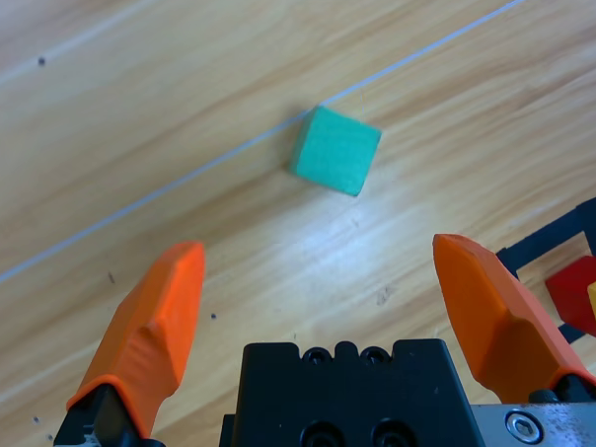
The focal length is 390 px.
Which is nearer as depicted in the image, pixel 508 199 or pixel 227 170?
pixel 227 170

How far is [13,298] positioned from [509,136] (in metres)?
0.35

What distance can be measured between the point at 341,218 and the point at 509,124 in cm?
13.7

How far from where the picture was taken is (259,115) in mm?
248

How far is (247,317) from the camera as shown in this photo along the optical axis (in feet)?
0.87

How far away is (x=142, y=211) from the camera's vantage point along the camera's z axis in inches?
9.69

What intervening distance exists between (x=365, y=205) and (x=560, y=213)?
0.504 ft

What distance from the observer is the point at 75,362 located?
253 mm

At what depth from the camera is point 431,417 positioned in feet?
0.21

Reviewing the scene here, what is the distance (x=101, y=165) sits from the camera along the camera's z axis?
23.9 centimetres

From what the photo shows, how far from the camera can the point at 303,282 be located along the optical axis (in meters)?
0.27

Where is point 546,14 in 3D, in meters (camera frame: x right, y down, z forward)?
(0.170, -0.143, 0.266)

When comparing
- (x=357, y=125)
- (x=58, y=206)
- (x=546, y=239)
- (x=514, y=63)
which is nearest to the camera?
(x=357, y=125)

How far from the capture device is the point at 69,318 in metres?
0.25

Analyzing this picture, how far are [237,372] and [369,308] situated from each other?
0.342 ft

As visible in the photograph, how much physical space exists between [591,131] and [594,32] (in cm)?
6.8

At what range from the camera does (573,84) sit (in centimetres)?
27.7

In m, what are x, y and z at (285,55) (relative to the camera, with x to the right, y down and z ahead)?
(-0.008, -0.106, 0.245)

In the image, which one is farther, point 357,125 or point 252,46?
point 252,46

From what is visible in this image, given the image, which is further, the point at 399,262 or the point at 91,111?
the point at 399,262

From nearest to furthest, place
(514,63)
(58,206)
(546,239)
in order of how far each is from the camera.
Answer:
(58,206) → (514,63) → (546,239)

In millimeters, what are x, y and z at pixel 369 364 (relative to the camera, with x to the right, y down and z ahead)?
(14, 27, 74)
